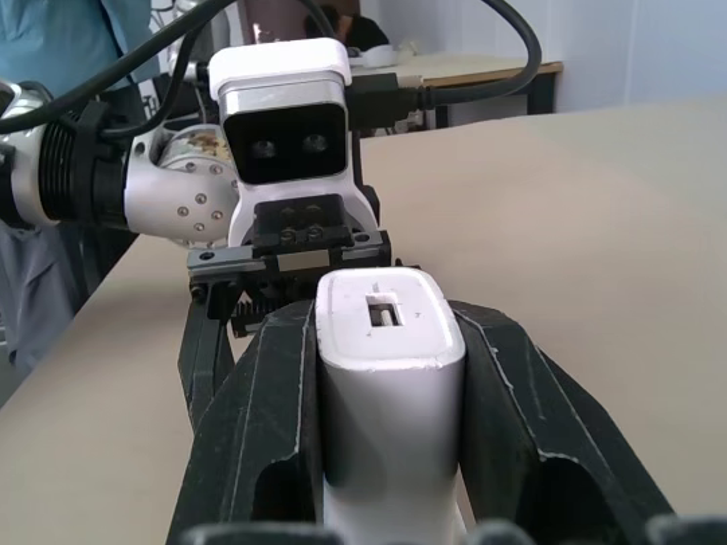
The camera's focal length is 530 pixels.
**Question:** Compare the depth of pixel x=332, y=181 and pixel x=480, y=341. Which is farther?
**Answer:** pixel x=332, y=181

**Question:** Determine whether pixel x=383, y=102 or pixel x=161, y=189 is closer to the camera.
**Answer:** pixel x=383, y=102

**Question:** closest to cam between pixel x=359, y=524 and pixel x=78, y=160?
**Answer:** pixel x=359, y=524

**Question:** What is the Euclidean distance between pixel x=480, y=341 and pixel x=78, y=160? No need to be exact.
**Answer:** around 9 inches

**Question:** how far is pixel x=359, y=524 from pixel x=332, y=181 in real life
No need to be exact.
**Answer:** around 6 inches

